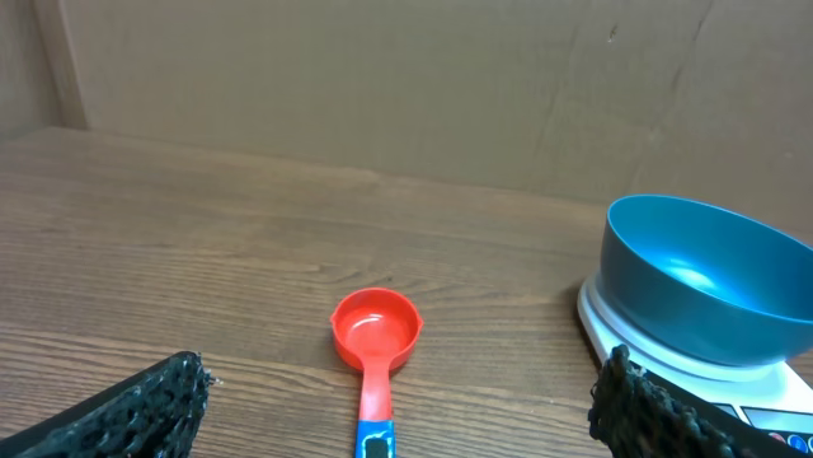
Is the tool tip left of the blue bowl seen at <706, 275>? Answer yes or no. Yes.
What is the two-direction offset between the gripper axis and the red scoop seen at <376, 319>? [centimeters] To line the gripper up with the red scoop seen at <376, 319> in its own frame, it should move 2.4 cm to the left and 13.4 cm down.
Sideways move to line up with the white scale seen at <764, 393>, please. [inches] Around 10.2 in to the right.
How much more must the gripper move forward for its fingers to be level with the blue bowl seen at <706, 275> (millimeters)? 253 mm forward.
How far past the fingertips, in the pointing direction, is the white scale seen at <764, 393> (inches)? That'd be 5.7 in.
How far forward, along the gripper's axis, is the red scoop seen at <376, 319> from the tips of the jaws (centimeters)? Estimated 19.0 cm.
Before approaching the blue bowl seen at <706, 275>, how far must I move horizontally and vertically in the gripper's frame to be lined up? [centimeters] It's 27.8 cm to the right and 13.3 cm down in the gripper's frame.
